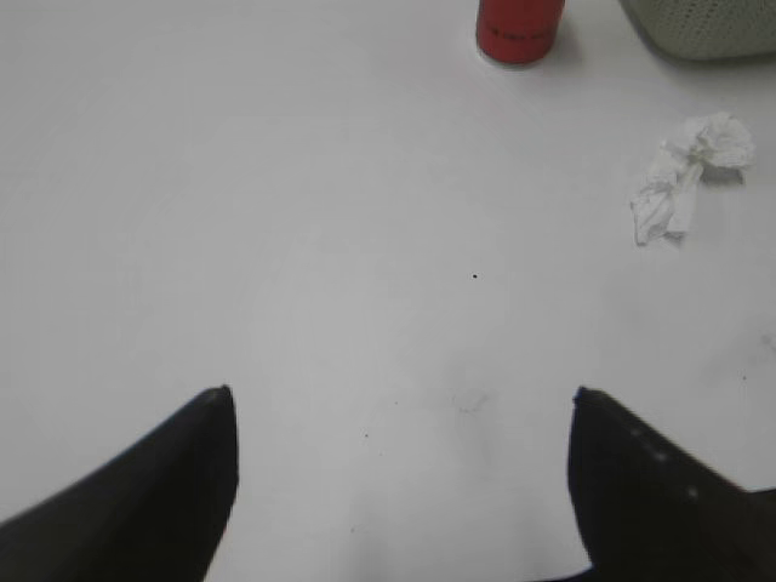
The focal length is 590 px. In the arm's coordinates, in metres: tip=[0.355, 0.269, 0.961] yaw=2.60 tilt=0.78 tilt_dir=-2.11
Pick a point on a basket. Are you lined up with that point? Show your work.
Basket: at (691, 29)
Spot straight below the gripper: (396, 491)
Error right in the picture ≈ 0.197 m
Error up in the picture ≈ 0.290 m
Picture right, in the arm's axes = (cos(yaw), sin(yaw)) = (cos(2.60), sin(2.60)) = (-0.857, 0.516)
Picture up, in the arm's axes = (-sin(yaw), cos(yaw)) = (-0.516, -0.857)
Move = error right × picture right + error up × picture up = 0.197 × (-0.857, 0.516) + 0.290 × (-0.516, -0.857) = (-0.318, -0.147) m
New position = tip + move = (0.355, 0.269) + (-0.318, -0.147) = (0.037, 0.122) m
Length of the move = √((-0.318)² + (-0.147)²) = 0.350 m
Lined up (within 0.02 m)? 0.350 ≥ 0.02, so no
